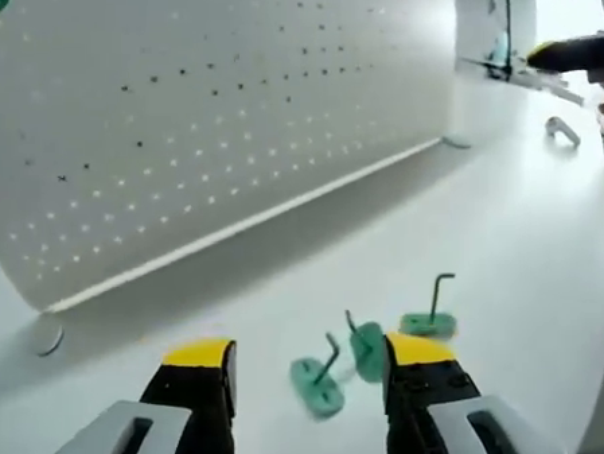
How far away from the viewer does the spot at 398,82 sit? 35.2 cm
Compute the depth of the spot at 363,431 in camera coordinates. 13.9 cm
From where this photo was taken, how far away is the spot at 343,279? 24.6 cm
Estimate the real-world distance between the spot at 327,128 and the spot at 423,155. 20.9 cm
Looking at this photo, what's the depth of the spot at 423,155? 43.6 cm
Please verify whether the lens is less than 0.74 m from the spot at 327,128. yep
